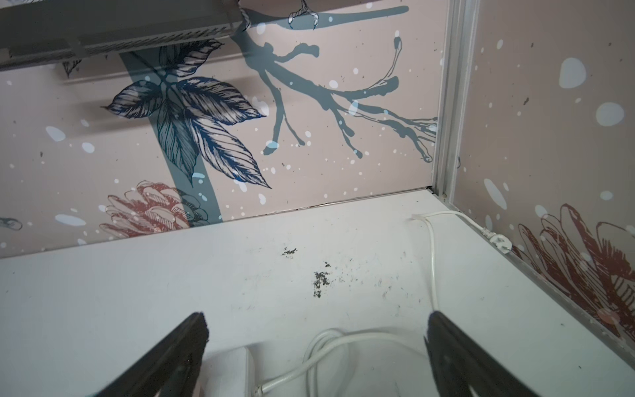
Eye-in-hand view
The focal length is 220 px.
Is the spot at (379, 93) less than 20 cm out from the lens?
No.
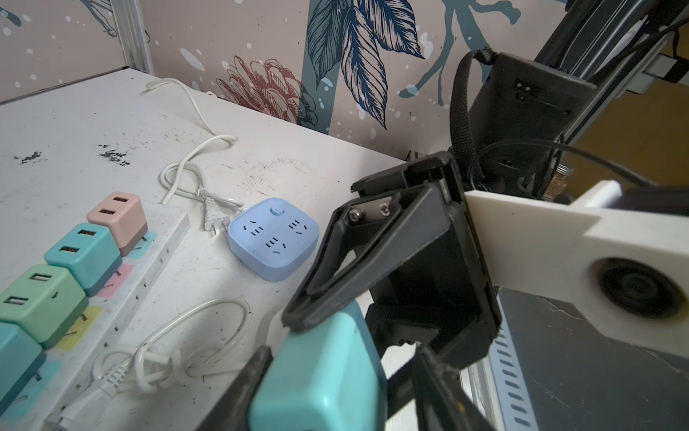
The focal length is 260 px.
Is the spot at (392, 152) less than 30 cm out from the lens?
No.
